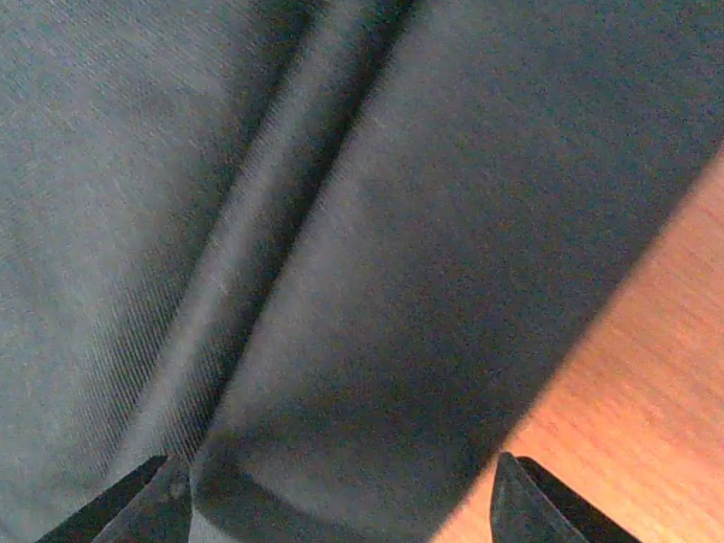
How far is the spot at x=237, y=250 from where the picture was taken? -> 12.9 cm
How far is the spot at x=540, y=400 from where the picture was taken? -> 12.7 cm
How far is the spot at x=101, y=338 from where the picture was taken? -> 14.4 cm
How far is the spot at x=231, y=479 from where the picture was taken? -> 12.0 cm
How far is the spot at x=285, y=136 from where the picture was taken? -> 12.9 cm
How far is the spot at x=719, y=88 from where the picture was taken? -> 12.1 cm
